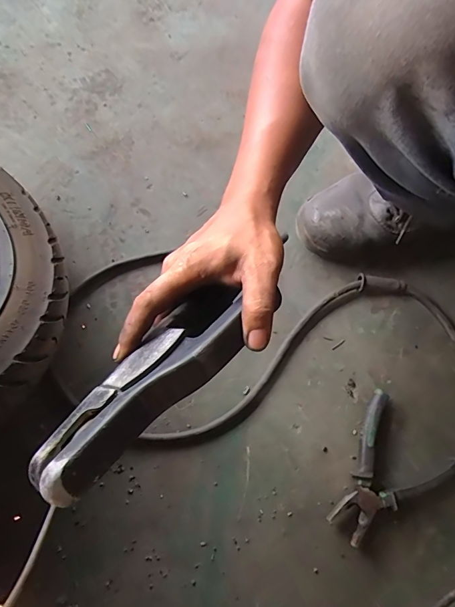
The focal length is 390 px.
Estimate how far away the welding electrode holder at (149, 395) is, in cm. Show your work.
Opposite edges: (34, 488), (242, 296)
True span ≈ 18.8 cm
Span in pixels = √((242 - 34)² + (488 - 296)²) = 283 px
Distance from the camera = focal length · true span / span in pixels = 390 · 18.8 / 283 = 25.9 cm
